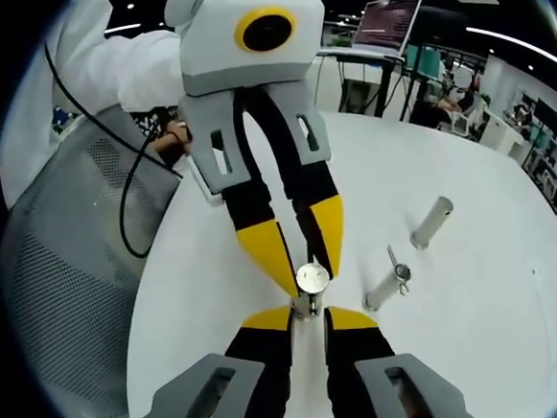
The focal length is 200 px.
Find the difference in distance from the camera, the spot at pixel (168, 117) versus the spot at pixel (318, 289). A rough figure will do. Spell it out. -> Sixty-three centimetres
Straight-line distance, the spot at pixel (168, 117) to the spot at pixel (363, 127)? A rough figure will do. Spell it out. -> Seventy-nine centimetres
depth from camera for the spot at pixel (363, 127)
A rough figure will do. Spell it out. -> Forty centimetres
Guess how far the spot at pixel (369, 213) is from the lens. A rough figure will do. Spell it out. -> Twenty-three centimetres
